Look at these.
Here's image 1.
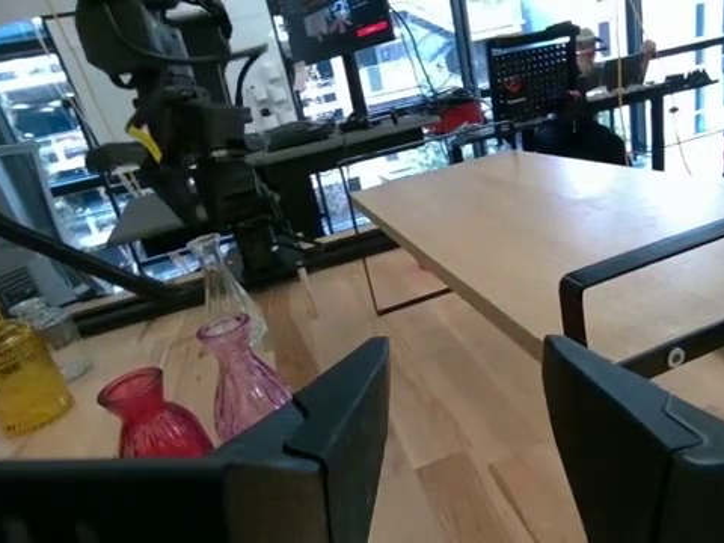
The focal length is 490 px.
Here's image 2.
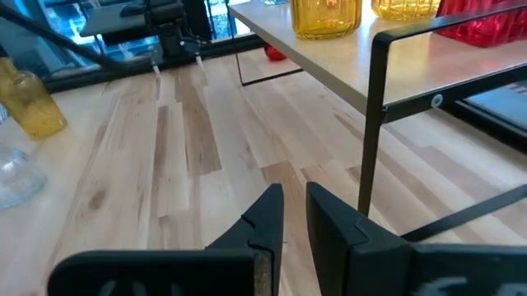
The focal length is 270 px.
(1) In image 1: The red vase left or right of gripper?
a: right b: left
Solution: b
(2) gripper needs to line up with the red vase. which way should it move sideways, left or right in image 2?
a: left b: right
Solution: b
